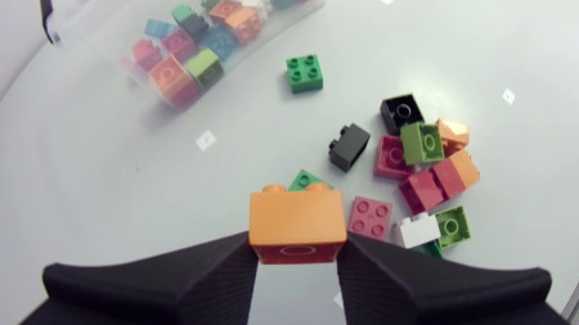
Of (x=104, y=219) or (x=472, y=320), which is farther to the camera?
(x=104, y=219)

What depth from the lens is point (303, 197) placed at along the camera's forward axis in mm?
98

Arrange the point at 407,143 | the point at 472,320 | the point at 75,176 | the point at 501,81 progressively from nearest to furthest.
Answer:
the point at 472,320, the point at 407,143, the point at 501,81, the point at 75,176

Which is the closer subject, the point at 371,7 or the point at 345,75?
the point at 345,75

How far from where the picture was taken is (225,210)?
26.0 cm

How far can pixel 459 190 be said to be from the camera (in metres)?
0.211

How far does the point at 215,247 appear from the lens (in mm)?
78

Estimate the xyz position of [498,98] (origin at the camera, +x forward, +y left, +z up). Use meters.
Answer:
(0.263, -0.236, 0.072)

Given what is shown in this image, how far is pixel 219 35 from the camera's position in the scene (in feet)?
0.807

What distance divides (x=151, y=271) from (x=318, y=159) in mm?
221

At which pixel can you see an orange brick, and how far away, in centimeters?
[297,222], 9.4 centimeters

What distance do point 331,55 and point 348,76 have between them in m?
0.032

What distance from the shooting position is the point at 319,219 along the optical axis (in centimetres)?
9.5

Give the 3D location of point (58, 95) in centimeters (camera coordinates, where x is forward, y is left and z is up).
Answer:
(34.1, 36.0, 10.2)

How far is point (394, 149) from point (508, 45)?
25.1 cm

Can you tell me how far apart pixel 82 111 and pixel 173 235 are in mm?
229

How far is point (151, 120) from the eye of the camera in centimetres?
30.0

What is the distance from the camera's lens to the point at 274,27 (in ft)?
0.975
